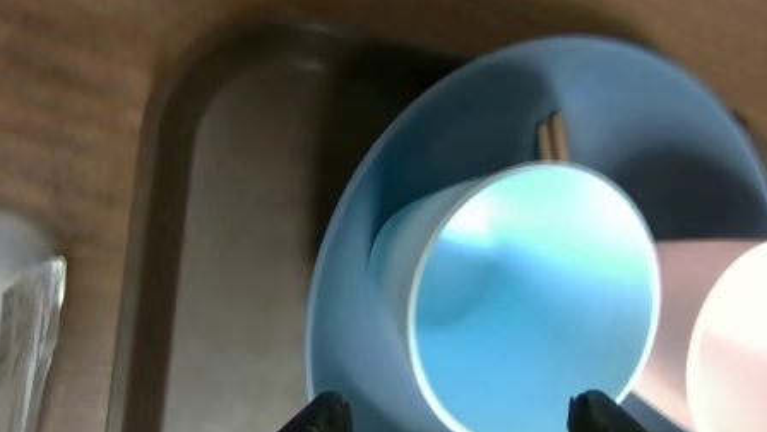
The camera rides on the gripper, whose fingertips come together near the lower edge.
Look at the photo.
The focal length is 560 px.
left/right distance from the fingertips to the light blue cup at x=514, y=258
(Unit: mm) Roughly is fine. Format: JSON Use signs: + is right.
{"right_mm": 24}

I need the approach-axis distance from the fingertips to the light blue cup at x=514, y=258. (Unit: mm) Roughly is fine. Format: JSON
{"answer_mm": 123}

